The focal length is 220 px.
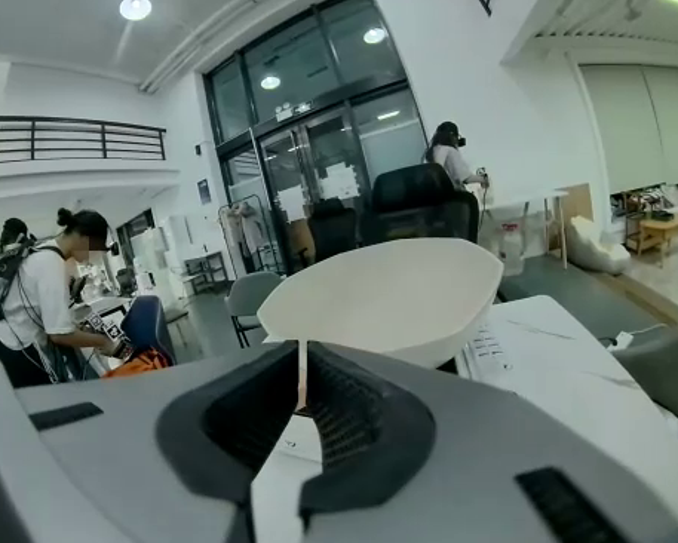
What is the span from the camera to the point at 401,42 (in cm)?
194.4

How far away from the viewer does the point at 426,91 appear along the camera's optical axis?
7.000ft

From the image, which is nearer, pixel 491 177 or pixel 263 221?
pixel 491 177

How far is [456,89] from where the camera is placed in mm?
2018

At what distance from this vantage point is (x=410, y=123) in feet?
8.388

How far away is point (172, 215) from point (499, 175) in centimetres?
528.5

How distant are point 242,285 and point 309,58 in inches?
143.43

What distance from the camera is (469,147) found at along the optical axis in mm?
2241

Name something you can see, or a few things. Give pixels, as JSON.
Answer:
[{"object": "pan bowl", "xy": [389, 293]}]

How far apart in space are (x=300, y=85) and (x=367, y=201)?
216.3cm

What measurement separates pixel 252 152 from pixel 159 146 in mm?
2223

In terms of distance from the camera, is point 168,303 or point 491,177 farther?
point 168,303

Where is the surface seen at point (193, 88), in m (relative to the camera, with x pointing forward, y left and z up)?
(2.768, 2.660, 3.381)

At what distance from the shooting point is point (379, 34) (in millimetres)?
2173

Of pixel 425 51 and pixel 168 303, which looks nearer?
pixel 425 51

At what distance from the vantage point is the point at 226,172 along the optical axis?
3529mm

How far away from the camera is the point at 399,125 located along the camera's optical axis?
260.5 cm

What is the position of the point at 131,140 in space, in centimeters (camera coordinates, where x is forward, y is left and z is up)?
(263.0, 383.8, 233.9)
